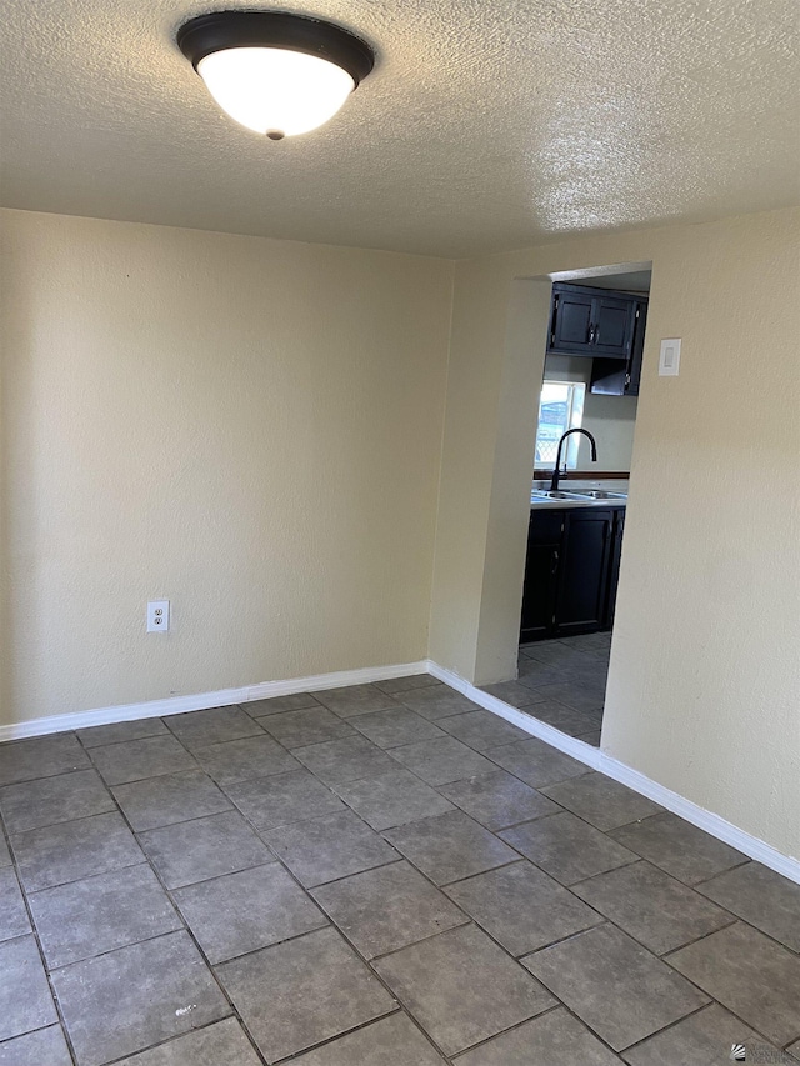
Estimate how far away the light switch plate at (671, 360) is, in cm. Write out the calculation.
Endpoints: (671, 338), (668, 377)
True size ~ 13.4 cm
Size in pixels = sqrt((671 - 668)**2 + (377 - 338)**2) = 39 px
Focal length ~ 820 px
Depth = focal length * true size / size in pixels = 820 * 13.4 / 39 = 281.7 cm
